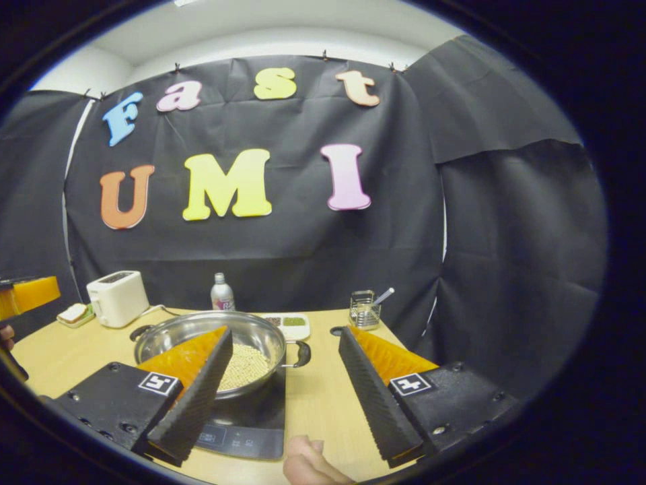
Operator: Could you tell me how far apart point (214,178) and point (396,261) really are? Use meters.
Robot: Looks like 0.825 meters.
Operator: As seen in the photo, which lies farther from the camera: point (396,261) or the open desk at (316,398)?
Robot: Point (396,261) is the more distant one.
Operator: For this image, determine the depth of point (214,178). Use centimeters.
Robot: It's 74.3 centimeters away.
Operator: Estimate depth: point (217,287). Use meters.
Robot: Looks like 0.523 meters.
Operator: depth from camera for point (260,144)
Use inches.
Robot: Roughly 30.2 inches.
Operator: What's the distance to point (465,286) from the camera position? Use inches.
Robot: Roughly 28.4 inches from the viewpoint.
